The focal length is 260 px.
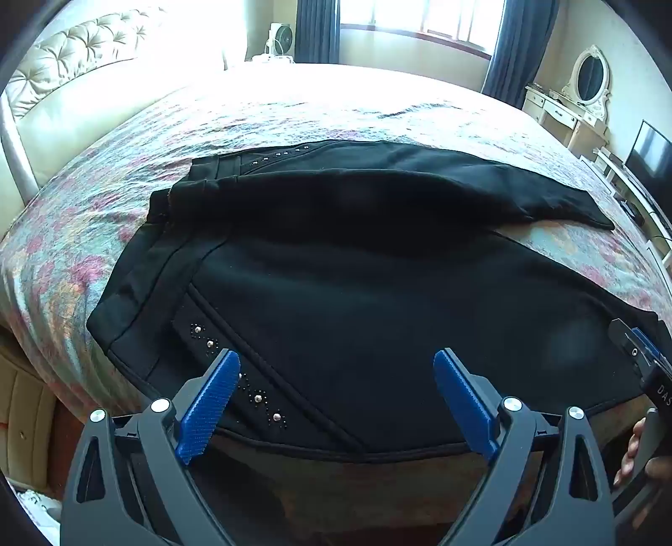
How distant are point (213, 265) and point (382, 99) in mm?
694

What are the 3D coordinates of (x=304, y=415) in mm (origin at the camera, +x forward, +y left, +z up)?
(135, 18, -79)

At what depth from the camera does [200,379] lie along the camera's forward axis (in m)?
0.087

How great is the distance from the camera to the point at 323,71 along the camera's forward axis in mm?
947

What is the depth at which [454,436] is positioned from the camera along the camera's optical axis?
0.129m

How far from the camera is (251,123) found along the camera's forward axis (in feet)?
1.428

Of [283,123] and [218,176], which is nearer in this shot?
[218,176]

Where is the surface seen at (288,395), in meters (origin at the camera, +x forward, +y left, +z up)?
(0.140, 0.028, -0.069)

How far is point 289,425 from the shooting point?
131mm

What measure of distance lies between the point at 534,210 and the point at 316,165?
1.011ft

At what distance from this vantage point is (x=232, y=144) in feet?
1.212

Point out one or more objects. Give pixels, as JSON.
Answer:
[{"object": "floral bedspread", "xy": [125, 167]}, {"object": "fan", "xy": [281, 40]}, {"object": "tufted cream headboard", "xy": [63, 84]}, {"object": "oval mirror", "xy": [588, 80]}]

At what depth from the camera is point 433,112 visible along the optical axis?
1.880 ft

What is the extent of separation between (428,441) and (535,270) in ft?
0.683

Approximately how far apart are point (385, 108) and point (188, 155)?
18.75 inches

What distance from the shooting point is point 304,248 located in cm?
21.4

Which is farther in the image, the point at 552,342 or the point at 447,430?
the point at 552,342

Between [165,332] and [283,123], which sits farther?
[283,123]
